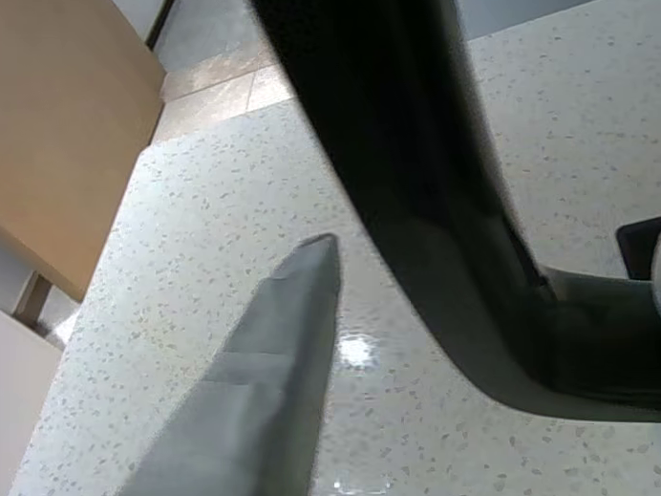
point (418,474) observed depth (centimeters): 22
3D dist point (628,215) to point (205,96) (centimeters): 267
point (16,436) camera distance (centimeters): 150
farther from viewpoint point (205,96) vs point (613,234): point (205,96)
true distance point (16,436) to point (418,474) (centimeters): 151
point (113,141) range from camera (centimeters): 242
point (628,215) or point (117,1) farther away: point (117,1)
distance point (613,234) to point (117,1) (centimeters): 329
